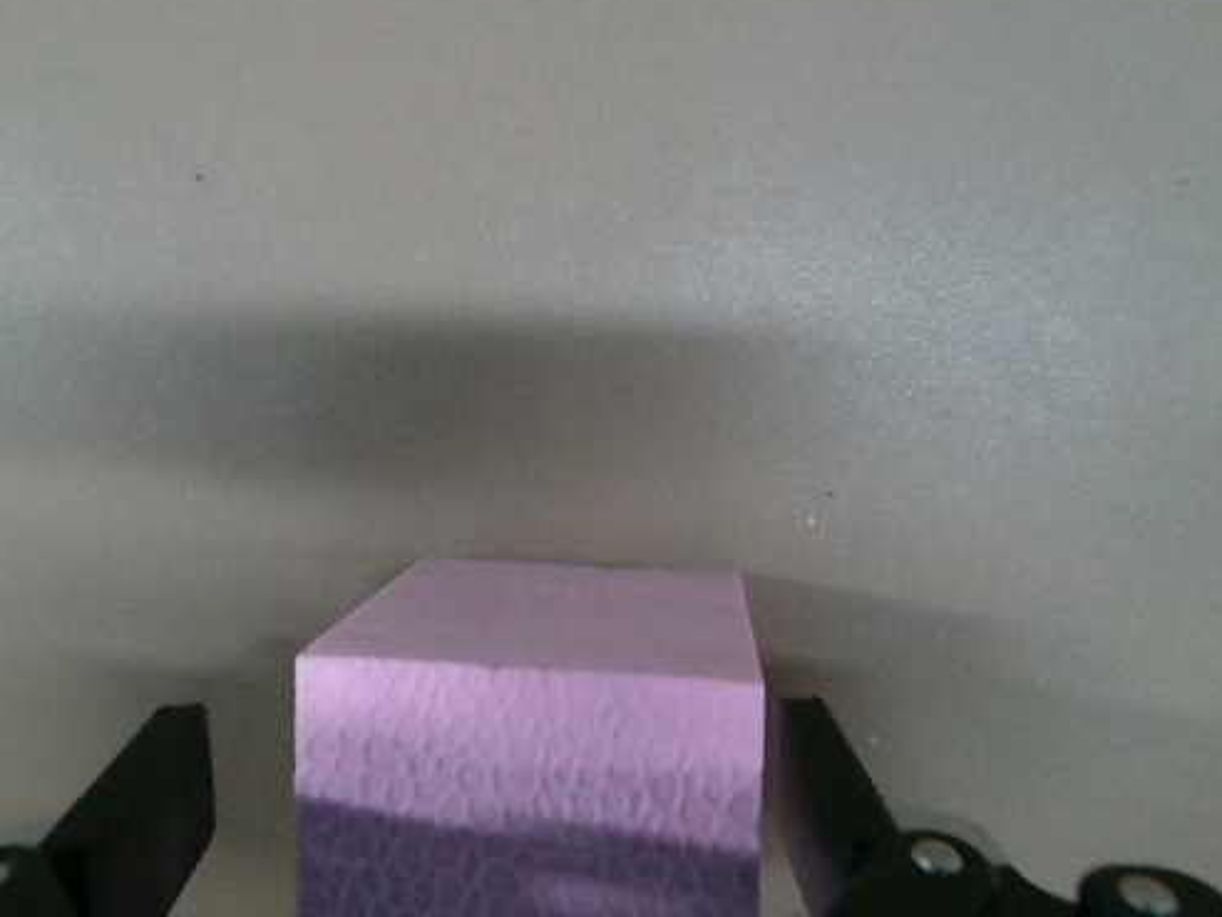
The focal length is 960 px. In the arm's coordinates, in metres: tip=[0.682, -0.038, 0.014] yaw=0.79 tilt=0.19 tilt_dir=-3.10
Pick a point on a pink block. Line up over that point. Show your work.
Pink block: pixel (532, 744)
Spot straight below the gripper: (495, 714)
Offset right in the picture: about 0.013 m
Offset up in the picture: about 0.011 m (as if seen from straight overhead; perspective puts the point's pixel below the landing spot)
Picture right, in the arm's axes = (cos(yaw), sin(yaw)) = (cos(0.79), sin(0.79)) = (0.704, 0.710)
Picture up, in the arm's axes = (-sin(yaw), cos(yaw)) = (-0.710, 0.704)
Move = offset right * picture right + offset up * picture up = 0.013 * (0.704, 0.710) + 0.011 * (-0.710, 0.704) = (0.001, 0.017) m
New position = tip + move = (0.682, -0.038) + (0.001, 0.017) = (0.683, -0.021) m
Length of the move = sqrt(0.001^2 + 0.017^2) = 0.017 m
Already lined up (within 0.02 m)? 0.017 < 0.02, so yes
